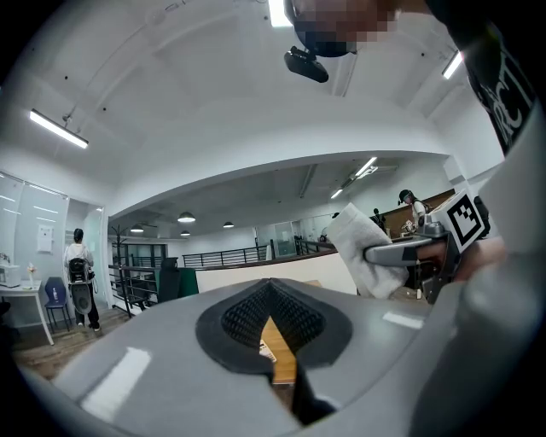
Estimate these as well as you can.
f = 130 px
Operator: I want to know how far the cloth at (363, 247) is from the camera.
A: 0.19 metres B: 0.41 metres
Robot: A: 0.19 metres
Operator: From where this photo was taken, how far away is point (280, 239)?
A: 1.82 metres B: 7.27 metres C: 3.64 metres D: 0.91 metres
Robot: B: 7.27 metres
Operator: How far from the camera would you say point (231, 236) is?
A: 4.20 metres B: 24.25 metres C: 13.52 metres D: 7.54 metres
Robot: D: 7.54 metres
